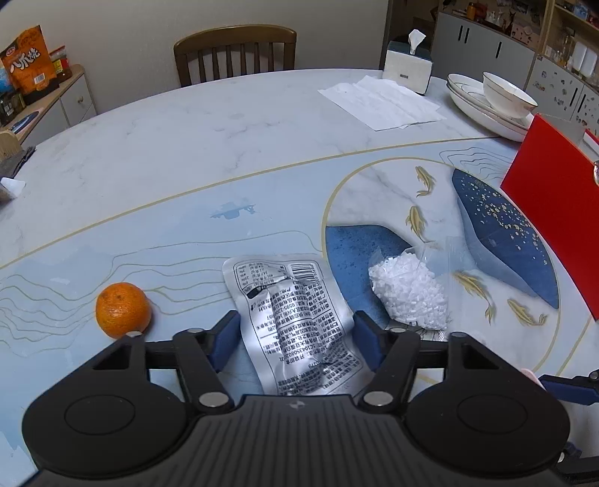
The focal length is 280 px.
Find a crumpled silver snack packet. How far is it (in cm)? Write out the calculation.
Location: (295, 323)
Opposite edges: (243, 341), (349, 308)
Span in pixels = √((349 − 243)² + (341 − 308)²) = 111 px
Physical span ≈ 6.3 cm
Depth = focal length × physical span / span in pixels = 280 × 6.3 / 111 = 15.9 cm
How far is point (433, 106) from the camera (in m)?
0.396
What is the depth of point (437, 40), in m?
1.726
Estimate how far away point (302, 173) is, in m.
0.259
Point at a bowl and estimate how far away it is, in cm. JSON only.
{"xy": [497, 100], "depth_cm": 32.7}
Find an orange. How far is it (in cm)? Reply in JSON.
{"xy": [123, 309], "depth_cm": 14.0}
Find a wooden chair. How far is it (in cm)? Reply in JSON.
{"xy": [236, 36], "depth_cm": 79.3}
